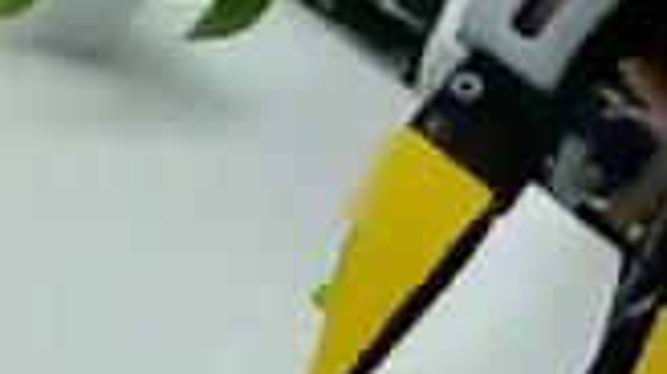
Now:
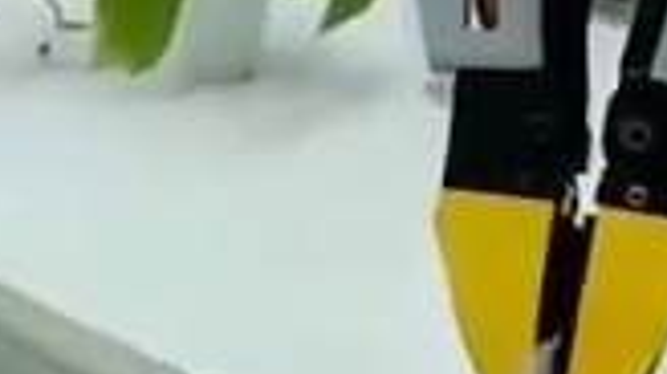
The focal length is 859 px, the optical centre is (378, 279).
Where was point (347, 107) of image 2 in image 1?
[183, 121]
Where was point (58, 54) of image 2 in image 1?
out of view
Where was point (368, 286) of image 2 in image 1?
[144, 315]
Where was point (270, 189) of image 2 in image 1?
[81, 181]
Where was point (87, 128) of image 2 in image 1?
out of view
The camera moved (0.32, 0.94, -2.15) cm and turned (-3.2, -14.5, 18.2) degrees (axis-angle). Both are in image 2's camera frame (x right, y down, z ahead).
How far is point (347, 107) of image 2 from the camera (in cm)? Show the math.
Same point in image 1: (183, 121)
Lens distortion: small
Without the rotation = (183, 121) rotated by (3.2, 14.5, -18.2) degrees = (353, 111)
Disparity in x = 353 − 347 = 6 px, too small to triangulate
Estimated depth ≈ 70.9 cm
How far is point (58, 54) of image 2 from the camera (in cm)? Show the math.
Same point in image 1: out of view, so can't triangulate
Estimated depth ≈ 68.1 cm
